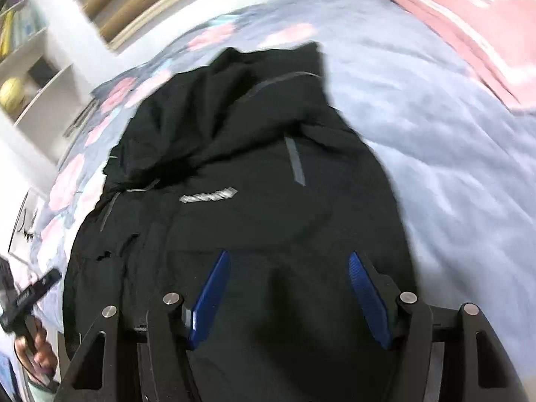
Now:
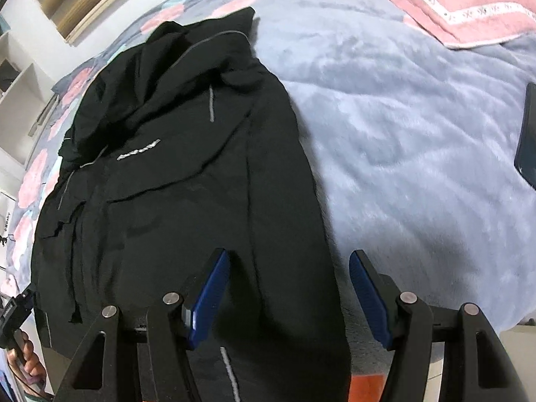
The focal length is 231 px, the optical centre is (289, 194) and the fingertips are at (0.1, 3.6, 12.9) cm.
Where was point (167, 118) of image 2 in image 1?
[239, 164]
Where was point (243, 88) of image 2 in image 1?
[330, 147]
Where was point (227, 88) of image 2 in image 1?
[308, 140]
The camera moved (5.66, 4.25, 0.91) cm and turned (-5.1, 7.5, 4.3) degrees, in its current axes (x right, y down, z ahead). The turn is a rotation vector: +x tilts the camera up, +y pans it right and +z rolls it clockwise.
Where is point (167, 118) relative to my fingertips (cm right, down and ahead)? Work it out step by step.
Same point in image 1: (239, 164)
Lens distortion: too large to triangulate
Depth by eye: about 23.4 cm
Right of the camera: about -14.5 cm
Down from the camera: about -9.0 cm
From the fingertips = (right, down, depth) - fingertips = (-14.5, -9.0, 23.4) - (0.1, 3.6, 12.9) = (-14.6, -12.6, 10.5) cm
If I closed now, would that point be between the fingertips? no
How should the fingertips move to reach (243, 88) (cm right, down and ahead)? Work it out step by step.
Same point in image 1: (330, 147)
Lens distortion: too large to triangulate
Depth by eye: about 21.8 cm
Right of the camera: about -4.8 cm
Down from the camera: about -11.0 cm
From the fingertips = (right, down, depth) - fingertips = (-4.8, -11.0, 21.8) - (0.1, 3.6, 12.9) = (-4.9, -14.6, 8.9) cm
If I closed now, would that point be between the fingertips? no
